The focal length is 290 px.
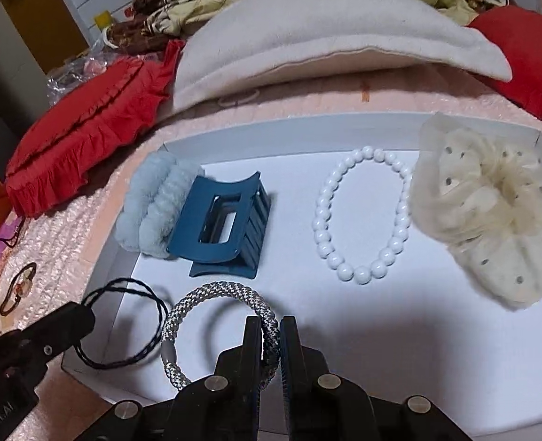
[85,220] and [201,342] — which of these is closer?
[201,342]

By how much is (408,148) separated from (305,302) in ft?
0.47

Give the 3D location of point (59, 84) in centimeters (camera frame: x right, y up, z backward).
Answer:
(-59.0, 41.1, -59.6)

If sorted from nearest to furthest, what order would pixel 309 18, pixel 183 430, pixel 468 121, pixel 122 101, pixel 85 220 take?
1. pixel 183 430
2. pixel 468 121
3. pixel 309 18
4. pixel 85 220
5. pixel 122 101

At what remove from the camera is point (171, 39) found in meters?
0.63

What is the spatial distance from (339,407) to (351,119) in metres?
0.19

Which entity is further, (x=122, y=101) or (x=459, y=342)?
(x=122, y=101)

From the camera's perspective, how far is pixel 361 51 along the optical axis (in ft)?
0.75

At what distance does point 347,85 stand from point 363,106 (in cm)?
5.4

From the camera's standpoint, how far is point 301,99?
296 millimetres

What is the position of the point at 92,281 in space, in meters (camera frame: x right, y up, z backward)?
(-0.122, -0.038, -0.167)

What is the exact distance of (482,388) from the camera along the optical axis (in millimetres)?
96

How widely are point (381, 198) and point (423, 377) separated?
0.378 ft

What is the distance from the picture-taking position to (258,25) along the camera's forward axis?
26.2cm

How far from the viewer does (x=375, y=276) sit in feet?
0.49

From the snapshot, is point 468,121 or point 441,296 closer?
point 441,296

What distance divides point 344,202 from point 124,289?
16.4cm

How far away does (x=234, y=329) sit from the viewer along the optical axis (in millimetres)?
152

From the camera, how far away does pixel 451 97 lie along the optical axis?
9.59 inches

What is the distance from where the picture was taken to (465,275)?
0.14m

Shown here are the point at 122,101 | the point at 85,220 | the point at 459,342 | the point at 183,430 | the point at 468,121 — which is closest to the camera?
the point at 183,430

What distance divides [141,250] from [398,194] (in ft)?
0.59

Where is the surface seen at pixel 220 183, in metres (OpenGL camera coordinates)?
(-0.034, 0.025, -0.193)
